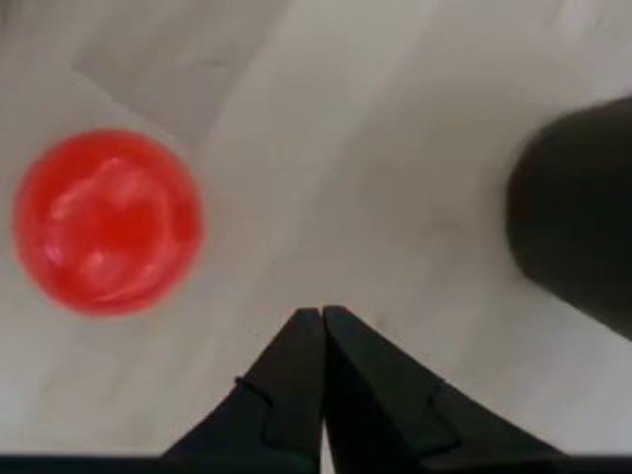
Question: Report the depth value at the surface at (x=328, y=218). Use inches.
Answer: 8.4 inches

Question: Which is closest to the camera between the surface at (x=361, y=313) and the round red produce at (x=108, y=218)?
Answer: The round red produce at (x=108, y=218)

Question: What's the camera's distance to the surface at (x=108, y=321)? Use inches.
Answer: 7.4 inches

Question: How far apart, point to point, are the surface at (x=361, y=313) and the round red produce at (x=108, y=218)? Use inches.
Answer: 4.2 inches

Question: Which sits closer to the camera, the surface at (x=471, y=118) or the surface at (x=217, y=227), in this frame?
Answer: The surface at (x=217, y=227)

Question: Camera distance of the surface at (x=389, y=238)? Use inches.
Answer: 8.8 inches

Question: Would you say the surface at (x=416, y=242) lies more than 20 inches from where the camera is? Write 1 for yes and 0 for no.
Answer: 0

